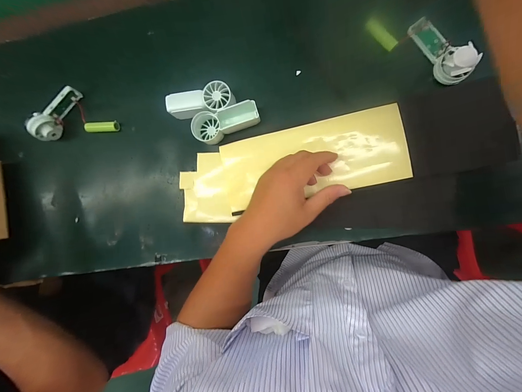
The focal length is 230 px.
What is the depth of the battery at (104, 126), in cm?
36.3
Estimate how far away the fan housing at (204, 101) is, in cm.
32.8
